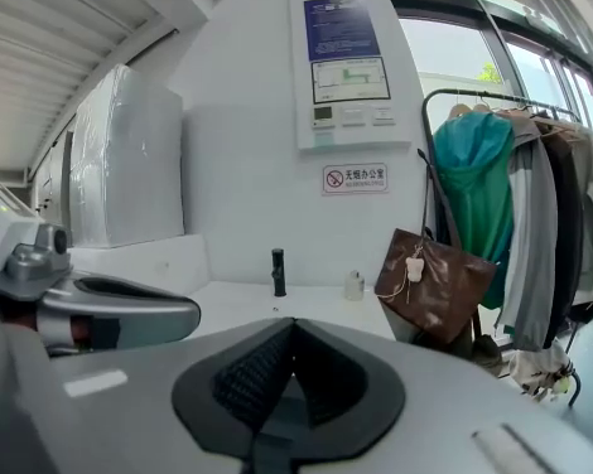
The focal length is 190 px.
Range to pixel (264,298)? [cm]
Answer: 68.0 cm.
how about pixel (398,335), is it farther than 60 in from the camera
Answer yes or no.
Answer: No.
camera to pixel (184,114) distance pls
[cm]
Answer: 79.2 cm.
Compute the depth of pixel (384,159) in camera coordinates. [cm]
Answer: 64.3 cm.
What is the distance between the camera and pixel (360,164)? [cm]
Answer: 66.6 cm.
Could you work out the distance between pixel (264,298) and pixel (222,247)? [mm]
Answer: 310 mm.
